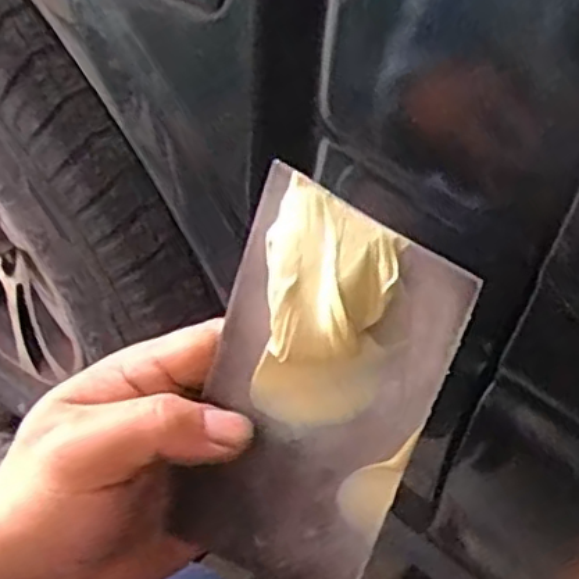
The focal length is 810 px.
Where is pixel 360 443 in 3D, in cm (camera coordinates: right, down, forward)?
(2.3, 5.1, 26.4)

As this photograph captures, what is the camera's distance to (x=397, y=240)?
0.831 feet

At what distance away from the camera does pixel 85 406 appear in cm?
26.6

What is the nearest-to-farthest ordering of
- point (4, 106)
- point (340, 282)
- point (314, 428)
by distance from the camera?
point (340, 282) → point (314, 428) → point (4, 106)

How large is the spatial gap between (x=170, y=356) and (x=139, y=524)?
0.060m

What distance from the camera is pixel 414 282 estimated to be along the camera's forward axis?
0.251m

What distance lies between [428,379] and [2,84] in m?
0.414

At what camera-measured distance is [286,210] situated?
0.258 meters

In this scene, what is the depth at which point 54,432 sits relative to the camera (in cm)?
25.9

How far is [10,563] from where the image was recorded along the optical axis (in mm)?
272

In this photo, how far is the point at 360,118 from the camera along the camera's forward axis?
0.541 meters

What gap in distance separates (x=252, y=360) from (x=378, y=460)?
54mm

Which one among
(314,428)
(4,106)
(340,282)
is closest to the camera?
(340,282)

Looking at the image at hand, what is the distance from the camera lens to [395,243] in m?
0.253

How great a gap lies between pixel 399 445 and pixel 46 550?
0.124 metres

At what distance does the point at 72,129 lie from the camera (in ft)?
1.849

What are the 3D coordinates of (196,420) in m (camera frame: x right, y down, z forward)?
(-0.030, 0.043, 0.262)

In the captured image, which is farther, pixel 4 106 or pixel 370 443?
pixel 4 106

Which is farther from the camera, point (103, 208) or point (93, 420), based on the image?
point (103, 208)

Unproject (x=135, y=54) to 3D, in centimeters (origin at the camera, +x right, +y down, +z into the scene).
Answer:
(-9.6, -14.4, 53.2)

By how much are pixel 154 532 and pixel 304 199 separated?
129mm

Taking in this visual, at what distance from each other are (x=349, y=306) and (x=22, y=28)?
1.299ft

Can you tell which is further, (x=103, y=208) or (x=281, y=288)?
(x=103, y=208)
